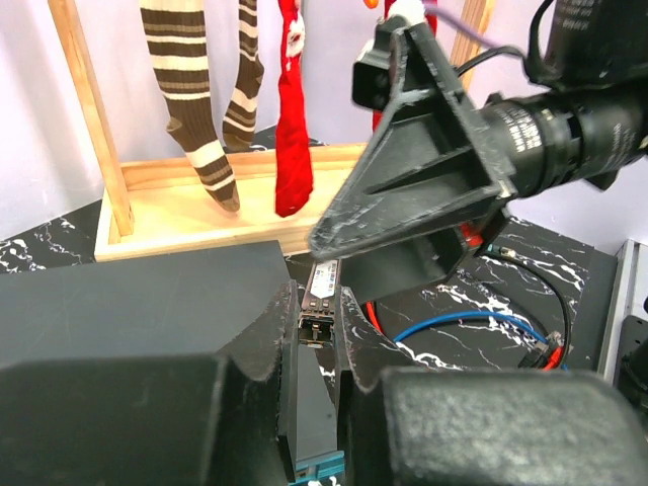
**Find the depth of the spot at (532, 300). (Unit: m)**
0.542

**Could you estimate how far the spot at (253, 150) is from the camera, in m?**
0.830

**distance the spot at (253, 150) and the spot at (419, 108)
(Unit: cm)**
69.1

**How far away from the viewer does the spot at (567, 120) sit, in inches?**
8.1

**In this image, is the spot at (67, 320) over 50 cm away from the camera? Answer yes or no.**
No

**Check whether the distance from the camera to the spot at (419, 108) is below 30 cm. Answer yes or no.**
Yes

